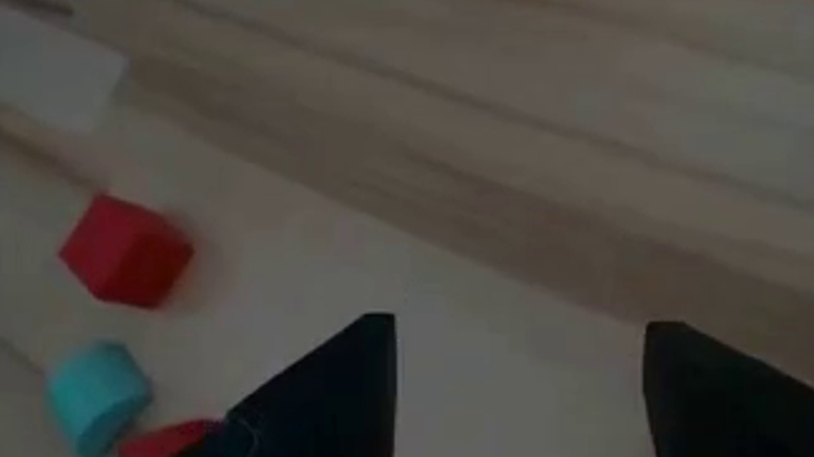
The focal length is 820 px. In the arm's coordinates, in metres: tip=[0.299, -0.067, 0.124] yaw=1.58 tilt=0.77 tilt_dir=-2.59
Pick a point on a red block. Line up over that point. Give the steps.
Red block: at (129, 252)
Where the gripper would land: (712, 396)
Gap right in the image ≈ -0.194 m
Gap up in the image ≈ 0.053 m
Image right, in the arm's axes = (cos(yaw), sin(yaw)) = (cos(1.58), sin(1.58)) = (-0.009, 1.000)
Image up, in the arm's axes = (-sin(yaw), cos(yaw)) = (-1.000, -0.009)
Move = gap right × image right + gap up × image up = -0.194 × (-0.009, 1.000) + 0.053 × (-1.000, -0.009) = (-0.051, -0.194) m
Goal = tip + move = (0.299, -0.067) + (-0.051, -0.194) = (0.248, -0.261) m
Distance to move = √((-0.051)² + (-0.194)²) = 0.201 m
Already lined up (within 0.02 m)? 0.201 ≥ 0.02, so no
